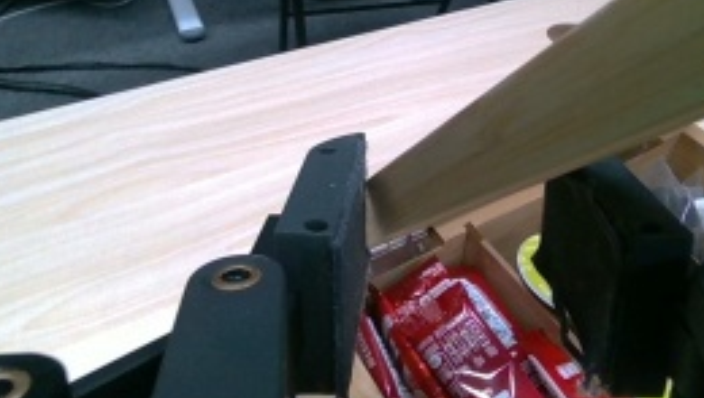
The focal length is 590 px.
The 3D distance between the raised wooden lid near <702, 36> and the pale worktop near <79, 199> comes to 365 millimetres.
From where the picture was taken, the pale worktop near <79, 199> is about 359 millimetres away.
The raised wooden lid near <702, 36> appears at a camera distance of 46 millimetres.
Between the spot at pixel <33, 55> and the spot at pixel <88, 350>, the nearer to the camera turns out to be the spot at pixel <88, 350>.
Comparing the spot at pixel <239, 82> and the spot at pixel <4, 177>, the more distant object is the spot at pixel <239, 82>.
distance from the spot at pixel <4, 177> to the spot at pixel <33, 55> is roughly 1471 millimetres
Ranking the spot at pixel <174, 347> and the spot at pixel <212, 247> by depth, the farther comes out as the spot at pixel <212, 247>.
